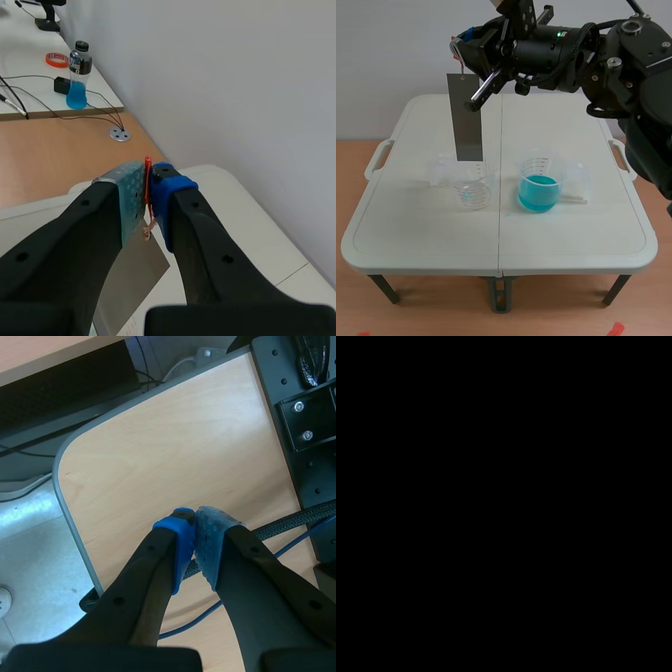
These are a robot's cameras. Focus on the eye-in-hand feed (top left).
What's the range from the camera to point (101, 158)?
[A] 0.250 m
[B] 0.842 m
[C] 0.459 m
B

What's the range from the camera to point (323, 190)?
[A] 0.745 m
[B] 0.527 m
B

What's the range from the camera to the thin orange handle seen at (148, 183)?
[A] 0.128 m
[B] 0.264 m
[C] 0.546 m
A

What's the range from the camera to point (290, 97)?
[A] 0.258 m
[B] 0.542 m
B

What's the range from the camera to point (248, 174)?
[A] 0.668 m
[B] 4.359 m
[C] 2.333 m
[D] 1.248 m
A

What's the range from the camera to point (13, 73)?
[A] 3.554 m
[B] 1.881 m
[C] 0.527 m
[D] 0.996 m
D

